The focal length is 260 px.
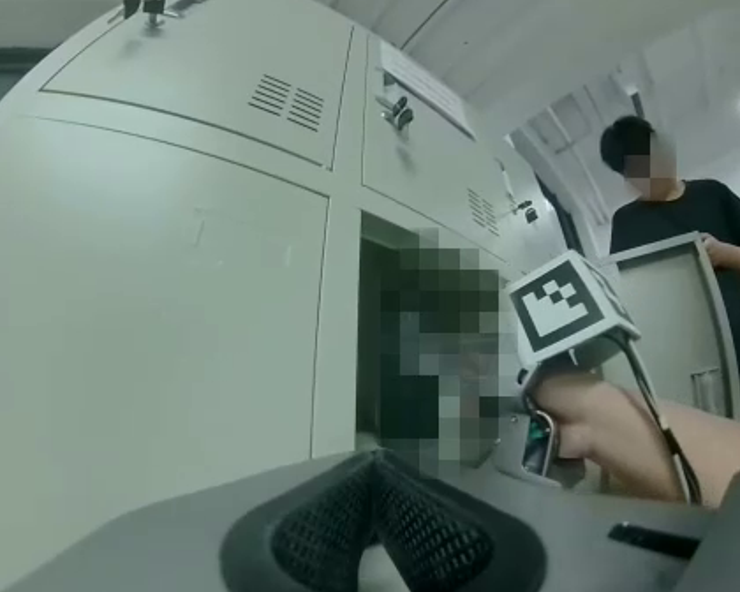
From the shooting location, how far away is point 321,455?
5.69 inches

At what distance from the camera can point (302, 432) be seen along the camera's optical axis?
0.143 meters

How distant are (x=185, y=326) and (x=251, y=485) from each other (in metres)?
0.096

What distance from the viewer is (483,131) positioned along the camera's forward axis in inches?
21.07

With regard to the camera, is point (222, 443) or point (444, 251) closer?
point (222, 443)

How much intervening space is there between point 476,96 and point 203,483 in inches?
82.13

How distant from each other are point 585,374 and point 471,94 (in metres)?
1.985

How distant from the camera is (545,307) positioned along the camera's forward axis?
0.166 metres

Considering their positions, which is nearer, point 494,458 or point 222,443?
point 222,443

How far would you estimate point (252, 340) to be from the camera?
0.146 m

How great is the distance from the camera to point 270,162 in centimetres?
19.2

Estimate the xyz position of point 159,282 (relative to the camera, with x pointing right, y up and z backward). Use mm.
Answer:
(-116, 10, -126)

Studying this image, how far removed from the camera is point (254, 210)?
0.172m

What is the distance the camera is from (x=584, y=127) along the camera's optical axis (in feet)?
11.215

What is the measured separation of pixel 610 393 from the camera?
0.488 feet

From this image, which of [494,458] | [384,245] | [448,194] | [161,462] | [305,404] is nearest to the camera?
[161,462]

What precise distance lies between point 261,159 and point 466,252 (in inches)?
9.32

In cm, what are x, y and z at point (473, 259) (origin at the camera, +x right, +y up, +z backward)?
(12.5, 4.6, -31.3)

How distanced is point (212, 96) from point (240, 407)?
24.4cm

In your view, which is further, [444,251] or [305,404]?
[444,251]

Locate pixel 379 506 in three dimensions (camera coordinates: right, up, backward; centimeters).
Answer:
(0.4, -8.5, -8.9)

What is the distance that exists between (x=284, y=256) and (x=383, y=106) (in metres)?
0.276

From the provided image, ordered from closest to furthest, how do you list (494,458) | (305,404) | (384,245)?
(305,404), (494,458), (384,245)
